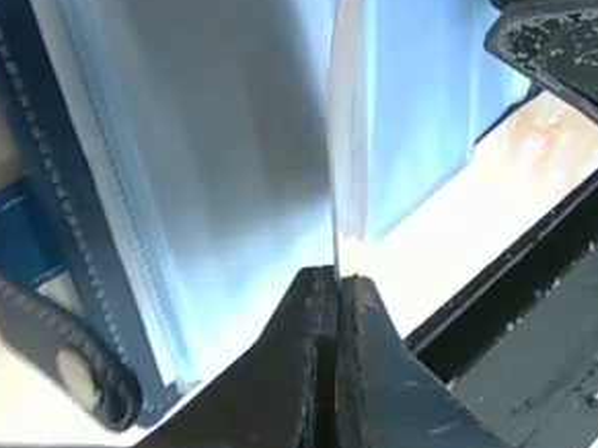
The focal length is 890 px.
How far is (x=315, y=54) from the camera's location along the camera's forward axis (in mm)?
186

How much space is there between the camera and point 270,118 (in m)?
0.183

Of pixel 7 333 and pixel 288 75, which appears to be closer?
pixel 7 333

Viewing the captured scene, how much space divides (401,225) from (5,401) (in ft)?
0.379

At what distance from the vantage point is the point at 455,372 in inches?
11.69

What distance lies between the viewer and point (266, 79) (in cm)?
17.8

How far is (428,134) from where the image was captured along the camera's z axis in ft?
0.738

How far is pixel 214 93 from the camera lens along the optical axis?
17.0 centimetres

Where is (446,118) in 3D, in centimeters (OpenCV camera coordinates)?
(3.9, -2.8, 22.9)

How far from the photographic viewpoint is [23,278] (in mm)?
155

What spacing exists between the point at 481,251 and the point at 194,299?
12.5 cm

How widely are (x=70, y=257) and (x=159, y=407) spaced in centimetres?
4.2

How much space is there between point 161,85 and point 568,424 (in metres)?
0.275

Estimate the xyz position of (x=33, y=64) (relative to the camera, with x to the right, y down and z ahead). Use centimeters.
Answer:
(-4.2, -2.5, 14.1)

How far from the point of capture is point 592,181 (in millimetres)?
330

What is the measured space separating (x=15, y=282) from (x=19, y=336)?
0.035 ft

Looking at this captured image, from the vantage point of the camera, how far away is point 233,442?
0.079 metres

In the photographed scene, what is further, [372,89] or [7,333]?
[372,89]

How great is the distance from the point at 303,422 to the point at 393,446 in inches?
0.41

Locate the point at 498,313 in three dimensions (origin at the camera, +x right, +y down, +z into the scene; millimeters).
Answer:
(70, 31, 311)
